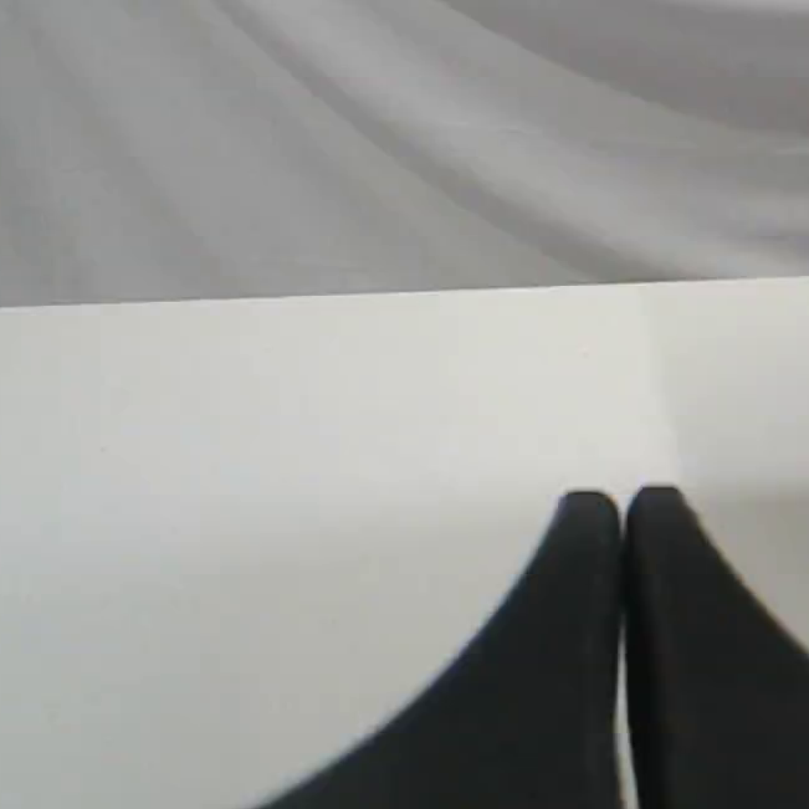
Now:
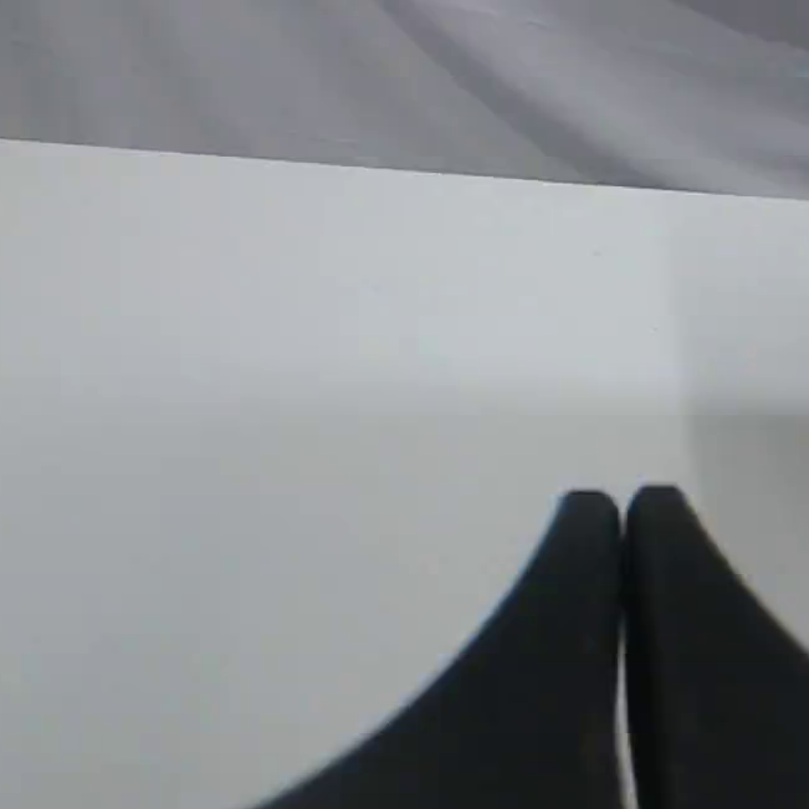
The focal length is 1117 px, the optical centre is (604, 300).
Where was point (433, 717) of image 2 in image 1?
on the gripper
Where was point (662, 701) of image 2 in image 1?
on the gripper
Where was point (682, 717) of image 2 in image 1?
on the gripper
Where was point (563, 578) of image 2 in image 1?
on the gripper
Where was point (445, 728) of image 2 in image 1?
on the gripper
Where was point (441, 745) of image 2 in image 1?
on the gripper
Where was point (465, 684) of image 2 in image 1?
on the gripper
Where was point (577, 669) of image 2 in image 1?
on the gripper
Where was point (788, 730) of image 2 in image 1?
on the gripper
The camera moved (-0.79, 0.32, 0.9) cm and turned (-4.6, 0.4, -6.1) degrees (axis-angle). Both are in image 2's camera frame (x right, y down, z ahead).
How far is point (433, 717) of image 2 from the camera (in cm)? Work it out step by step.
Match in image 1: it moves with the camera, so can't triangulate
Estimated depth ≈ 7.4 cm
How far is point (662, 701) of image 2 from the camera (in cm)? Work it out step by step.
Match in image 1: it moves with the camera, so can't triangulate
Estimated depth ≈ 7.6 cm
